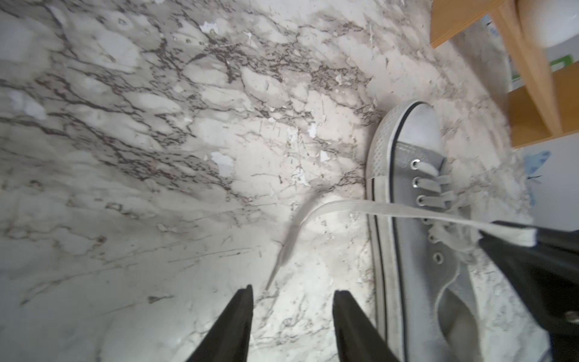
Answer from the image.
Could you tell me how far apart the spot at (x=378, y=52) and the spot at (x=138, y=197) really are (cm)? 27.4 cm
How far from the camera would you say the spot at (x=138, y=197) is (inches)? 4.3 in
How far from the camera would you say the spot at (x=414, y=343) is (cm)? 16.8 cm
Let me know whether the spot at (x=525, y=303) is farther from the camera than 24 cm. No
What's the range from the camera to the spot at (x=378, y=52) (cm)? 24.1 cm
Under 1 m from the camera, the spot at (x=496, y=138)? Yes
